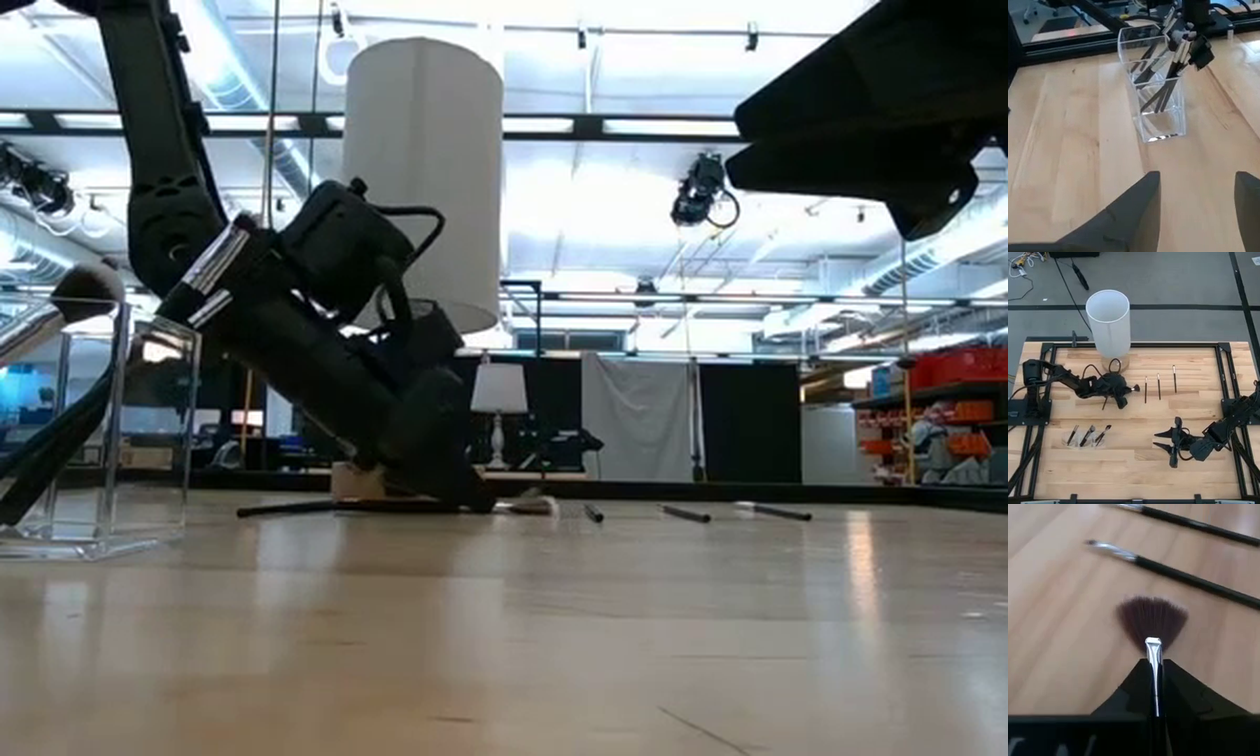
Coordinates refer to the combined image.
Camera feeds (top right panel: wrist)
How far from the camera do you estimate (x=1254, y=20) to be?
60.0cm

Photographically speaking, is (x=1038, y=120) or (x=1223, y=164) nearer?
(x=1223, y=164)

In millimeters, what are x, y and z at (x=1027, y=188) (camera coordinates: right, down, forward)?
(-113, 68, 328)

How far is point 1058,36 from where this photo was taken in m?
0.686

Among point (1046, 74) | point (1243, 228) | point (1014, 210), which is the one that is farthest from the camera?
point (1046, 74)

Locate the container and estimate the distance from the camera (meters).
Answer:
(1155,89), 0.337 meters

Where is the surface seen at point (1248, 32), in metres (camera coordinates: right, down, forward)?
(0.242, -0.196, 0.590)

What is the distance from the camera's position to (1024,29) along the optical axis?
11.849 feet

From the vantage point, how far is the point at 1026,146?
390mm

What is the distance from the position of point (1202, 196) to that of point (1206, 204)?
1.0 cm

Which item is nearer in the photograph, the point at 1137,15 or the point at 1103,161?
the point at 1103,161

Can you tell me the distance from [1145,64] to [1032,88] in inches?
8.41

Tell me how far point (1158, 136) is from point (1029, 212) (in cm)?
16.3

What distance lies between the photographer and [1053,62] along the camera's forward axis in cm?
59.9

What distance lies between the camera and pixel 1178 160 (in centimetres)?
32.5

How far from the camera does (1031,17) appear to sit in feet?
12.545

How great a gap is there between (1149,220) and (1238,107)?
346 mm

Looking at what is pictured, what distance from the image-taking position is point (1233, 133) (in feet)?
1.130
